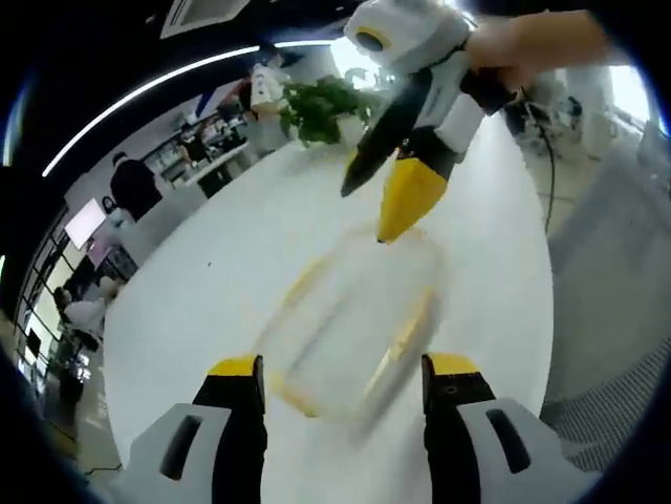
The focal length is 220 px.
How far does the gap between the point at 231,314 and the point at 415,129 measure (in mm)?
328

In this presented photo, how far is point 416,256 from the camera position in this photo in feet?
0.890

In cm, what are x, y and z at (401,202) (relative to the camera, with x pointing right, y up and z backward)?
(3.1, 2.6, -11.1)

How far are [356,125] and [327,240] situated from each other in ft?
1.554

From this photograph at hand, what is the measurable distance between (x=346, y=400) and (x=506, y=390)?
14.6 centimetres

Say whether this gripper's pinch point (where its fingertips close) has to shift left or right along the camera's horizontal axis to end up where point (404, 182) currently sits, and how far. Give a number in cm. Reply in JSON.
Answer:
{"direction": "right", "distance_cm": 3.5}

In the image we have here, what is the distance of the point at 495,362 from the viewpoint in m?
0.145

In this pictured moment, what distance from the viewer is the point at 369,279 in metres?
0.269

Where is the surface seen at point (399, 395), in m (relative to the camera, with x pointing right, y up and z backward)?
(0.051, -0.125, -0.160)

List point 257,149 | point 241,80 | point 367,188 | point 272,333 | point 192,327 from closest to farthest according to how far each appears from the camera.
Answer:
1. point 272,333
2. point 192,327
3. point 367,188
4. point 257,149
5. point 241,80

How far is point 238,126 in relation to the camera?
349.2 cm

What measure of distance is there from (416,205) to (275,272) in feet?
0.901

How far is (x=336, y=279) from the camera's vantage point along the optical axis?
28.7 centimetres

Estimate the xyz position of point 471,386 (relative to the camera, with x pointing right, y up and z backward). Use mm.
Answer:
(51, -53, -64)

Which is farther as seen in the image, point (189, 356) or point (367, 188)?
point (367, 188)

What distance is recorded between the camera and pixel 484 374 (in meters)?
0.142

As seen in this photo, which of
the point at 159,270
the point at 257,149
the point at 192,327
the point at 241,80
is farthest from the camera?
the point at 241,80

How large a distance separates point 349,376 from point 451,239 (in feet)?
0.689

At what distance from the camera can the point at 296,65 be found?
403.3cm

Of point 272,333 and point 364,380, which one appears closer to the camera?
point 364,380

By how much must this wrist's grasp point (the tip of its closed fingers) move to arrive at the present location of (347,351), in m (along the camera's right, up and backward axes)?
(0.009, -0.049, -0.085)

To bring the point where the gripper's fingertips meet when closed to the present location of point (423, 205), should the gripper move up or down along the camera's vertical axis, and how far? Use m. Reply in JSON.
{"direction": "up", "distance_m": 0.075}

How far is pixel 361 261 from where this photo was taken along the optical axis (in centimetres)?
29.6

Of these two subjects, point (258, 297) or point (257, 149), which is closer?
point (258, 297)

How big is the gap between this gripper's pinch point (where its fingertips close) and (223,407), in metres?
0.079

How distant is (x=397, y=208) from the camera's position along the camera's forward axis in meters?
0.113

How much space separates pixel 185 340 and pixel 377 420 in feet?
1.066
